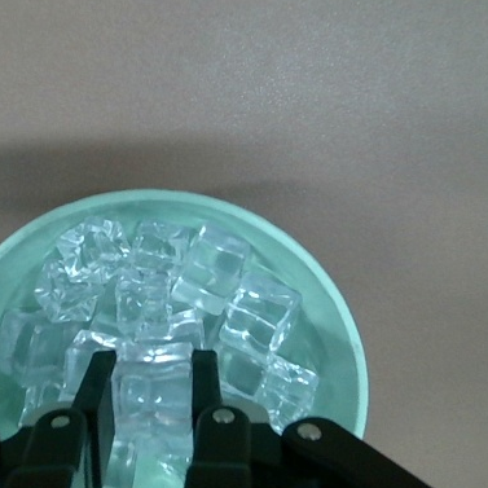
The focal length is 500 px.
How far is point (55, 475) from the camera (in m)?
0.091
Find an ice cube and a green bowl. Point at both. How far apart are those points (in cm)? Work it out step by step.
Ice cube: pixel (207, 280), depth ≈ 17.9 cm
Green bowl: pixel (322, 343), depth ≈ 17.2 cm
Difference across the image ≈ 4.5 cm
Depth difference = 17.9 - 17.2 = 0.7 cm
Distance = √(difference across the image² + depth difference²) = √(4.5² + 0.7²) = 4.6 cm
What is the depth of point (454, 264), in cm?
20.4
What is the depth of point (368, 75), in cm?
19.4
